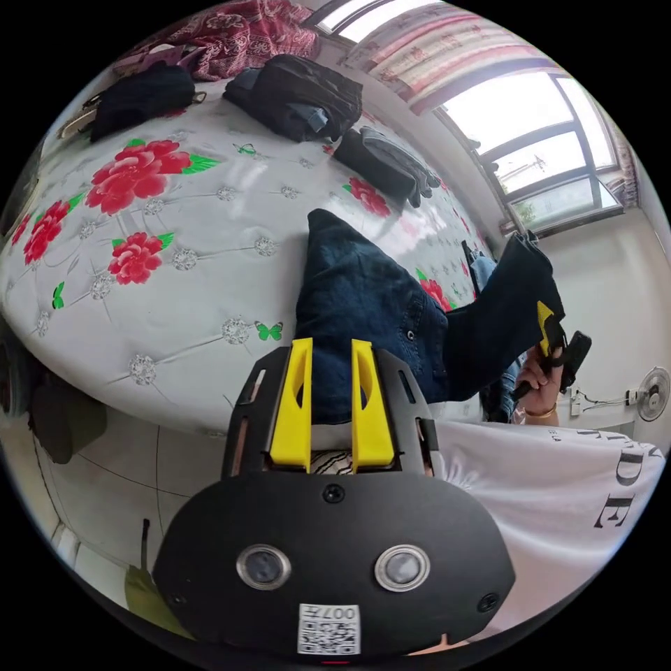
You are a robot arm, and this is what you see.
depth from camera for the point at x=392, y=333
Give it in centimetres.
around 29.5 cm
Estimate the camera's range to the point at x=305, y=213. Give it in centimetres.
around 28.1 cm
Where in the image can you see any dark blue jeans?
x=364, y=293
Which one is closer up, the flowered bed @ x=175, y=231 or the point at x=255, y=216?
the flowered bed @ x=175, y=231
